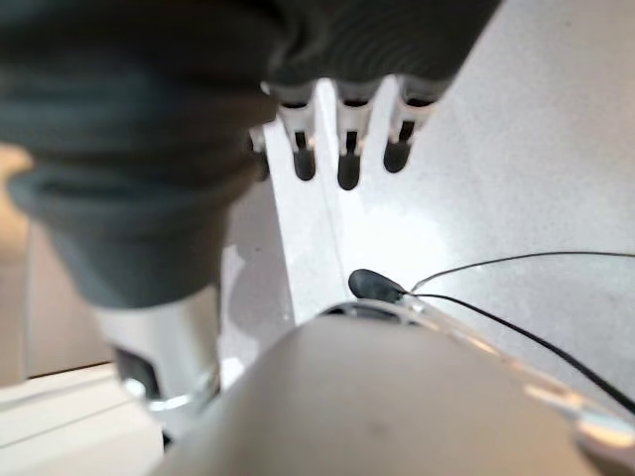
Depth of point [175, 423] from the viewer (millimeters)? Tell me briefly.
About 87 mm.
farther from camera: point [593, 102] than point [368, 67]? (Y/N)
Y
does point [511, 284] sit further than 300 mm away from the lens
(Y/N)
Y
Which one's further back, point [330, 210] or point [595, 459]? Tell me briefly.
Point [330, 210], it's more distant.
Depth of point [447, 255] from the viewer (millimeters)? Tell me briefly.
Approximately 573 mm.
Judging from the image, how far is point [595, 459] from point [330, 210] (millimeters)? Tell me briefly.
I get 561 mm.
